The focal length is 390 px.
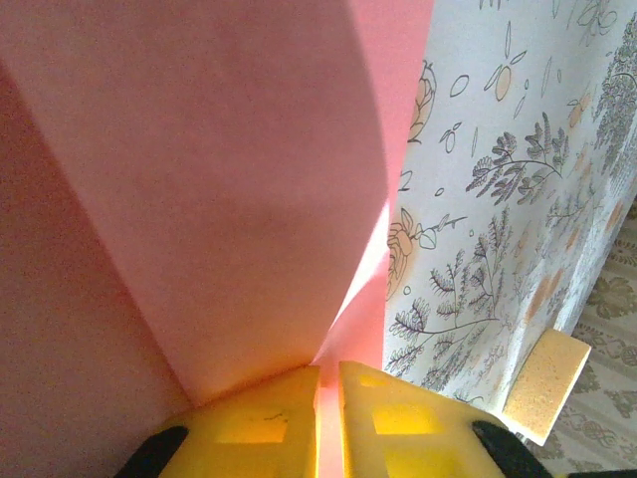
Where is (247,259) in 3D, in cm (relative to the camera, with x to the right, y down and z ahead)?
(-1.3, 0.3, 6.6)

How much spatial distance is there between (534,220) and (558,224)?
5.6 centimetres

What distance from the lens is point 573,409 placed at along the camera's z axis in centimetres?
62.0

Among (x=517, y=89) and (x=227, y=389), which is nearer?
(x=227, y=389)

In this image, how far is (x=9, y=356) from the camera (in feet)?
0.15

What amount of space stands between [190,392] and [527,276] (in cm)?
20.7

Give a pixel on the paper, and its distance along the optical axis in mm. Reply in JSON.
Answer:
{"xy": [219, 179], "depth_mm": 57}

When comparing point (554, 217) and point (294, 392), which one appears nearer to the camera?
point (294, 392)

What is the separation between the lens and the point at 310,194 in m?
0.07

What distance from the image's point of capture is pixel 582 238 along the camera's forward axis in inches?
12.44

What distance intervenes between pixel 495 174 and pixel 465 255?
29 millimetres

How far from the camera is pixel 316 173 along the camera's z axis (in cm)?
7.0

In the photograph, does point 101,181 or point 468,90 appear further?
point 468,90

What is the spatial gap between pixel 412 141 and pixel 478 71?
29 mm

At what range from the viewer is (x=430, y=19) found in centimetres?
7.7

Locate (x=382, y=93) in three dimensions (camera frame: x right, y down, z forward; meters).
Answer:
(0.012, -0.028, 0.075)

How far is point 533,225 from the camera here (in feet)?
0.62

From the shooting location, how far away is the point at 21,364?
0.152 feet
